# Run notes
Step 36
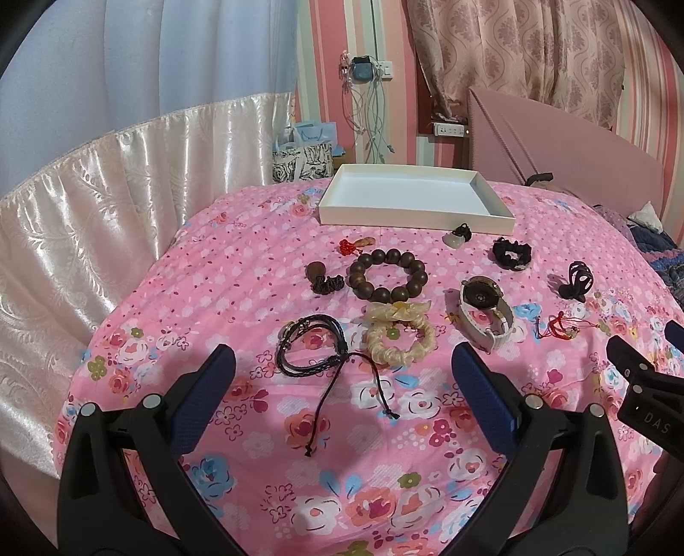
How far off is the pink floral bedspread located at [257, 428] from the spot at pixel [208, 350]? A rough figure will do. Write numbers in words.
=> Four inches
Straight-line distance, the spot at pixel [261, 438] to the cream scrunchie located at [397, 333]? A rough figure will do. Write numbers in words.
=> Six inches
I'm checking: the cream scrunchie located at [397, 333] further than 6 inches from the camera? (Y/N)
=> Y
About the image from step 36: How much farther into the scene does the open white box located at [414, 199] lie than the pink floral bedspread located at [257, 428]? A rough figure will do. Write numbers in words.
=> Twelve inches
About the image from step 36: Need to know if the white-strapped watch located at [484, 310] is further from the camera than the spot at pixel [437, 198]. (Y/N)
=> N
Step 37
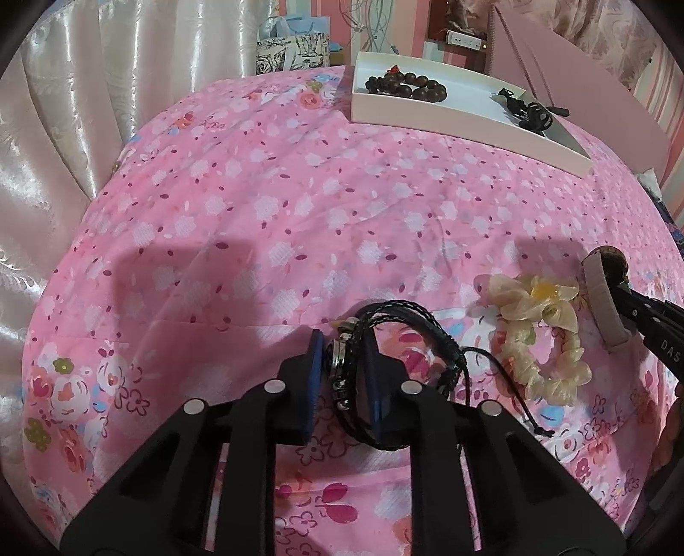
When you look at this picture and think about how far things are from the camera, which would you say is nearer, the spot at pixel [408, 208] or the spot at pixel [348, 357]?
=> The spot at pixel [348, 357]
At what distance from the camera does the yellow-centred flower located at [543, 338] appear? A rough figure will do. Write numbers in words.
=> Five inches
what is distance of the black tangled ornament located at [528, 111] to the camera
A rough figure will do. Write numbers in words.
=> Eleven inches
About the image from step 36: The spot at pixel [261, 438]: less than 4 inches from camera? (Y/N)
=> N
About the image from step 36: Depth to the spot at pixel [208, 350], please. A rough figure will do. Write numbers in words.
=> Nine inches
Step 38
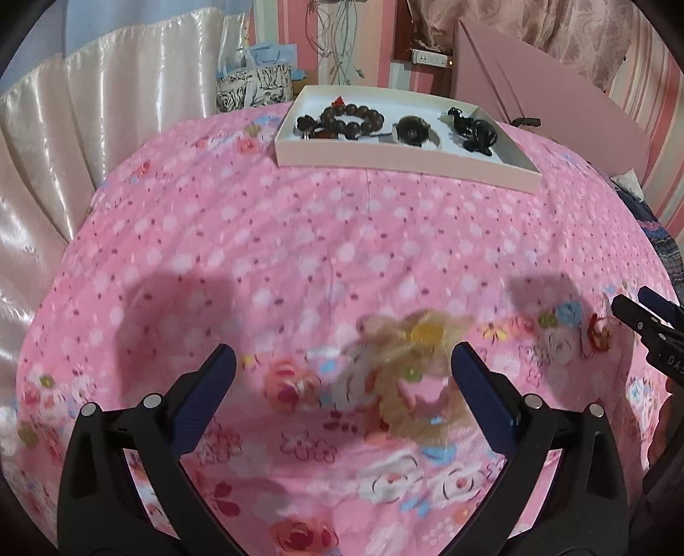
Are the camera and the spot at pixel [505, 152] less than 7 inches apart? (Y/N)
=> N
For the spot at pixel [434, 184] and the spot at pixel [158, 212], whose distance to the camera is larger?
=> The spot at pixel [434, 184]
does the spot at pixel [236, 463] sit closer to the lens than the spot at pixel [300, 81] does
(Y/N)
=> Y
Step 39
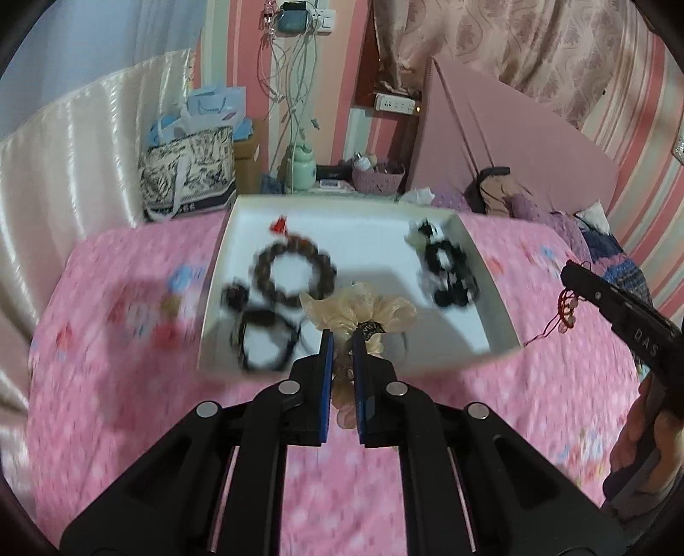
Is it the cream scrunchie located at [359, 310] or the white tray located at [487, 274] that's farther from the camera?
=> The white tray
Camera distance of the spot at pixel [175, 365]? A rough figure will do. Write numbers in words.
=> Eight inches
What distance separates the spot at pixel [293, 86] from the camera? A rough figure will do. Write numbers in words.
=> Twenty-eight inches
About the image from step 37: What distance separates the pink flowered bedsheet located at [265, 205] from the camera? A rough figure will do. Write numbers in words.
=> Six inches
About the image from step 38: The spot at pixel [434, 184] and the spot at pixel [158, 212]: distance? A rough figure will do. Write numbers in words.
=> Eleven inches
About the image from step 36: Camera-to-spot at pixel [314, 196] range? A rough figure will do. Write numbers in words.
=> Twenty inches
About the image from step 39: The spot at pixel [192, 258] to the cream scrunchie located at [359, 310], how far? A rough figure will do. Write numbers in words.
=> Nine inches
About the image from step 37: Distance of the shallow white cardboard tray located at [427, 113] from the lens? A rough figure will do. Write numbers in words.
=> Nine inches
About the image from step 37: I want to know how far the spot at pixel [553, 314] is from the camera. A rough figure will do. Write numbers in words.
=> Four inches
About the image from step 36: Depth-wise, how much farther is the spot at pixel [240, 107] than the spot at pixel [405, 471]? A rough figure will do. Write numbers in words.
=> Sixteen inches
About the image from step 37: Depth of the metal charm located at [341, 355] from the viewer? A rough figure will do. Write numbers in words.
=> Four inches
